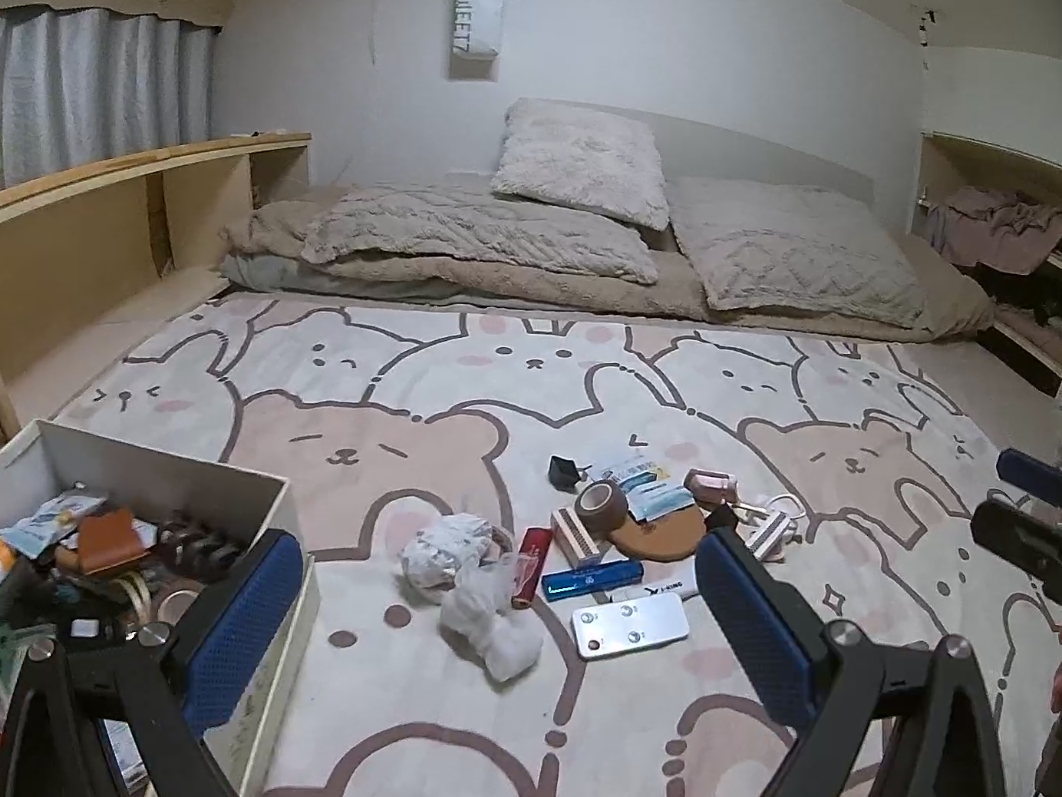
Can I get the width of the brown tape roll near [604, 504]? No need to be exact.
Roughly 42mm.
